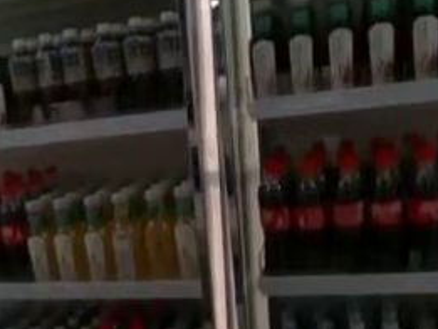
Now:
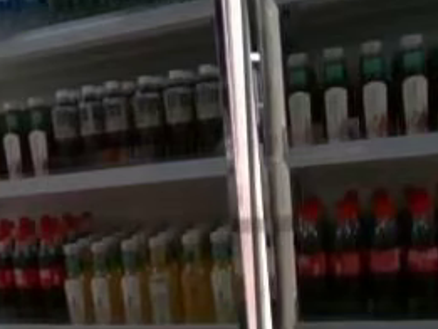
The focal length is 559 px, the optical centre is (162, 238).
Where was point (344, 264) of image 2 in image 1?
[308, 218]
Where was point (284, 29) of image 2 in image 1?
out of view
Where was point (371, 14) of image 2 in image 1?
out of view
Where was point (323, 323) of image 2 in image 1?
[287, 277]
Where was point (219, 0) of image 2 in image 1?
out of view
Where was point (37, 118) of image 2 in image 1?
out of view
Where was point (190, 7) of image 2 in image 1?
out of view
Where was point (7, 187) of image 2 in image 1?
out of view
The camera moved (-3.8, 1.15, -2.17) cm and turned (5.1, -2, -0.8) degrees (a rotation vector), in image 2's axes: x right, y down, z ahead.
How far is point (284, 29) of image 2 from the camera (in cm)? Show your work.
Match in image 1: out of view, so can't triangulate
Depth by eye ≈ 125.0 cm
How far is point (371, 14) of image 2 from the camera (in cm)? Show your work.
Match in image 1: out of view, so can't triangulate
Depth by eye ≈ 125.8 cm
